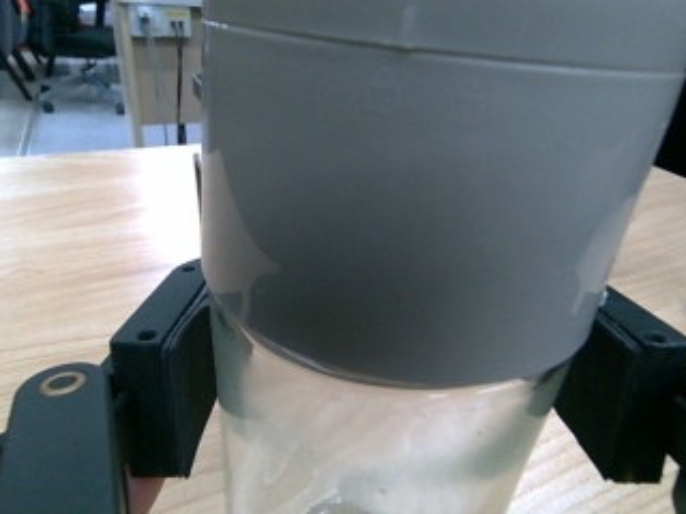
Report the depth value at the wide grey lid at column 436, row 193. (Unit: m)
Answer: Approximately 0.043 m
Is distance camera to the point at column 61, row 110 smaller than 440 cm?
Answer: Yes
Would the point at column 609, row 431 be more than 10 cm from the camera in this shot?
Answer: No
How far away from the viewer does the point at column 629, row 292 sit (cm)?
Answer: Approximately 29.3 cm
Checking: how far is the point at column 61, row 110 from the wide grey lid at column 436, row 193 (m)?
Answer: Approximately 3.003 m
